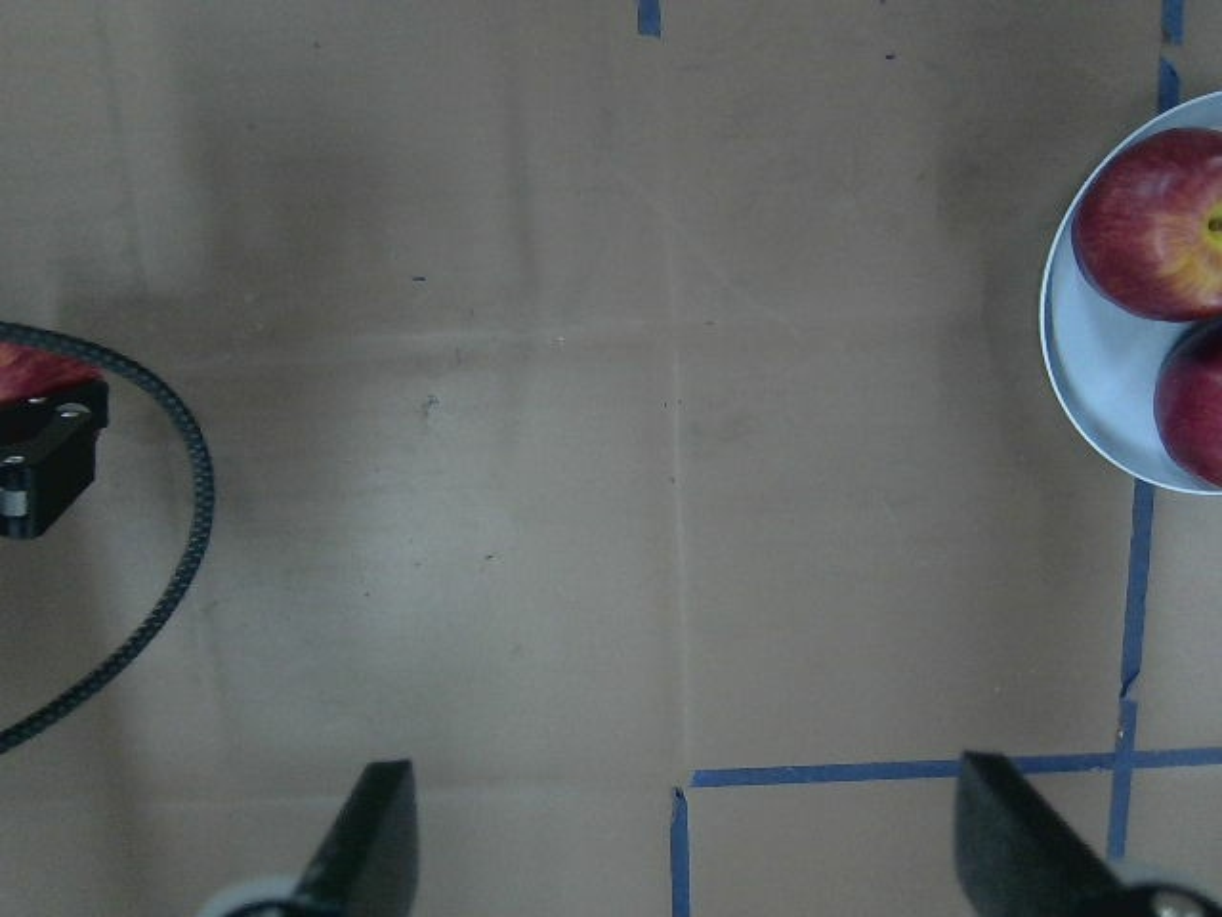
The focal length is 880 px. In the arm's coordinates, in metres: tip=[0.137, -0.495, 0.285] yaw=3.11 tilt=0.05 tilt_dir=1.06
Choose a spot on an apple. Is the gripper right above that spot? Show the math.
Apple: pixel (1148, 220)
Spot straight below the gripper: (654, 497)
Offset right in the picture ~ 0.194 m
Offset up in the picture ~ 0.121 m
Picture right, in the arm's axes = (cos(yaw), sin(yaw)) = (cos(3.11), sin(3.11)) = (-1.000, 0.032)
Picture up, in the arm's axes = (-sin(yaw), cos(yaw)) = (-0.032, -1.000)
Move = offset right * picture right + offset up * picture up = 0.194 * (-1.000, 0.032) + 0.121 * (-0.032, -1.000) = (-0.198, -0.115) m
New position = tip + move = (0.137, -0.495) + (-0.198, -0.115) = (-0.061, -0.610) m
Length of the move = sqrt((-0.198)**2 + (-0.115)**2) = 0.229 m
Lined up (within 0.02 m)? 0.229 >= 0.02, so no
